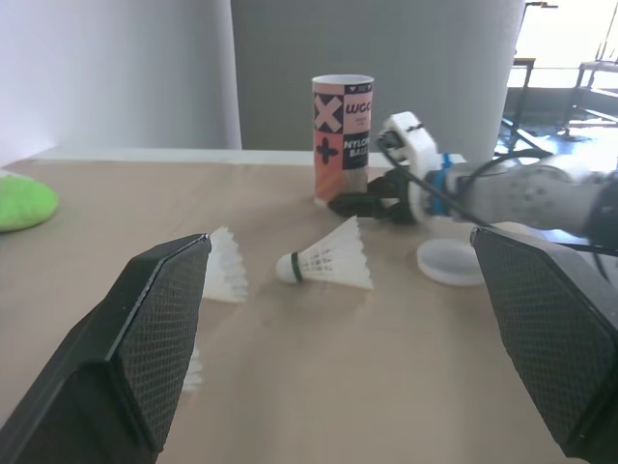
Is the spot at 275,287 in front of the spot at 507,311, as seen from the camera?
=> No.
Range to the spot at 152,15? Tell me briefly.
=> About 93.5 centimetres from the camera.
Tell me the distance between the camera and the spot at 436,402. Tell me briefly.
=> Roughly 21.3 centimetres.
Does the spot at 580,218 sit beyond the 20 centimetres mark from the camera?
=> Yes.
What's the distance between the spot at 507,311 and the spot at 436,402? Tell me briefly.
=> Estimated: 15.6 centimetres.
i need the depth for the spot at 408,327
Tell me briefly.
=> Close to 27.3 centimetres.
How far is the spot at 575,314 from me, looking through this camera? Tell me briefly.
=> About 6.4 centimetres from the camera.
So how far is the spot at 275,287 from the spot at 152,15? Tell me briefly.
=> approx 92.3 centimetres
